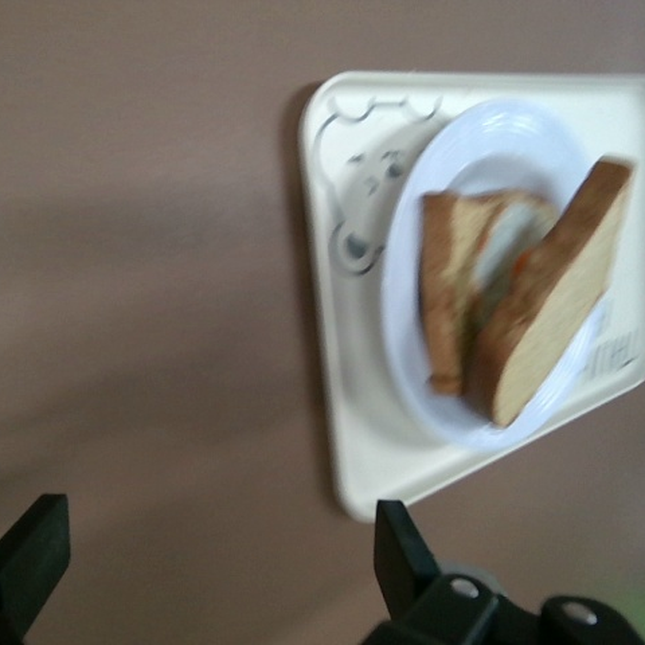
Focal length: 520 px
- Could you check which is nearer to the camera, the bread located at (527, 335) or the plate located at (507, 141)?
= bread
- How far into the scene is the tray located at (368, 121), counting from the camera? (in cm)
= 30.5
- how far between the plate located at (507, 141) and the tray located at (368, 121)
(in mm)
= 114
